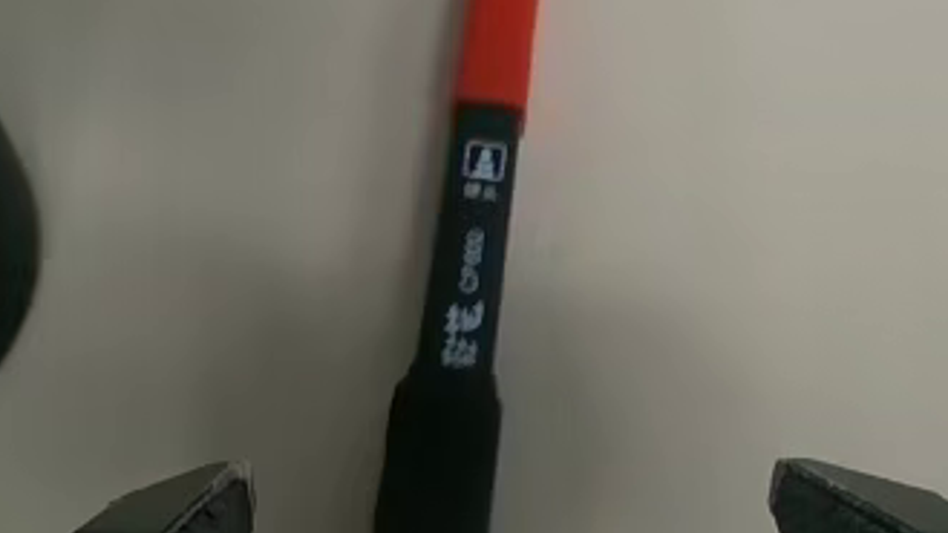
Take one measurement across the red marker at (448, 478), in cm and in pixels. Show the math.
Actual size ≈ 1.3 cm
Endpoints: (385, 470), (490, 484)
Apparent size = √((490 - 385)² + (484 - 470)²) = 106 px
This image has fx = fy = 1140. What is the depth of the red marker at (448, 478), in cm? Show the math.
Distance = focal length × actual size / apparent size = 1140 × 1.3 / 106 = 14.0 cm
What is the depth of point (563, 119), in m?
0.158
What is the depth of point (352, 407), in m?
0.144
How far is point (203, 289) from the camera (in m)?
0.150
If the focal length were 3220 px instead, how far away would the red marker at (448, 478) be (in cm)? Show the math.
Distance = focal length × actual size / apparent size = 3220 × 1.3 / 106 = 39.5 cm
